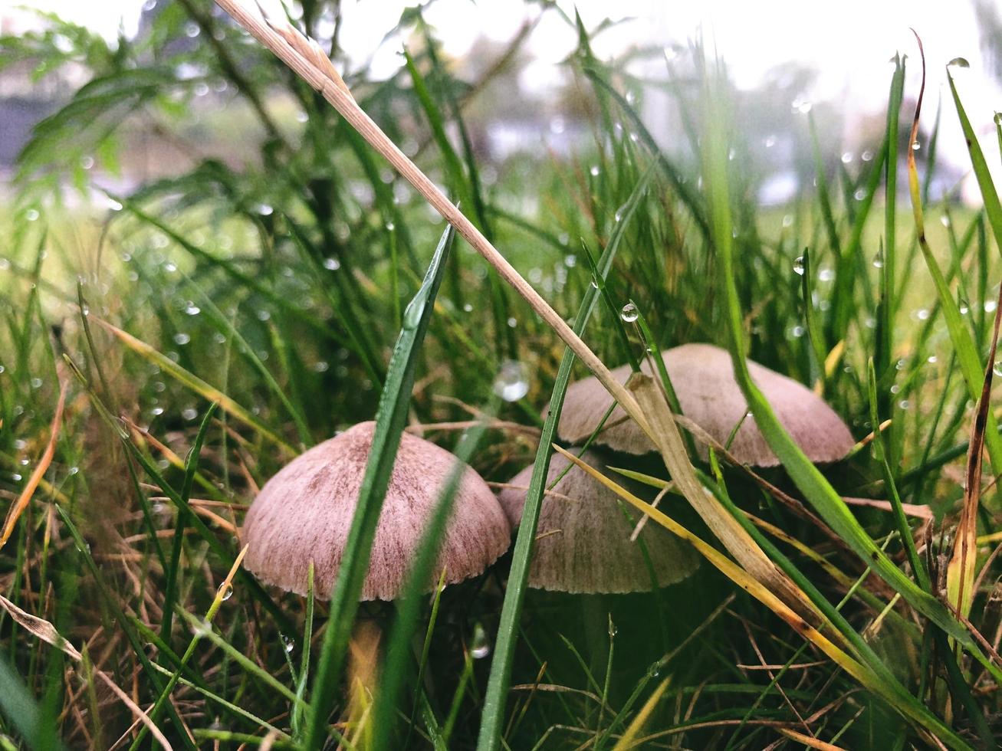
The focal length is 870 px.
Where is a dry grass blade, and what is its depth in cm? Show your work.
Location: (704, 500)
Edges: (627, 382), (809, 612)
Size in pixels = sqrt((809 - 627)^2 + (612 - 382)^2) = 293 px
Real size: about 2.7 cm
Distance from the camera = focal length * real size / size in pixels = 870 * 2.7 / 293 = 8.0 cm
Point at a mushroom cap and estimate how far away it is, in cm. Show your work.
Location: (712, 408)
Edges: (566, 398), (841, 418)
Size in pixels = sqrt((841 - 566)^2 + (418 - 398)^2) = 276 px
Real size: about 3.3 cm
Distance from the camera = focal length * real size / size in pixels = 870 * 3.3 / 276 = 10.4 cm
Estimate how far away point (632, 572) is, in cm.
9.6
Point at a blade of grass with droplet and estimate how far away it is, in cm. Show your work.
Location: (888, 258)
Edges: (888, 460), (895, 54)
Size in pixels = sqrt((895 - 888)^2 + (460 - 54)^2) = 406 px
Real size: about 4.7 cm
Distance from the camera = focal length * real size / size in pixels = 870 * 4.7 / 406 = 10.1 cm
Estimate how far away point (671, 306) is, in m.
0.126
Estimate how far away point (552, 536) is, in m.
0.098
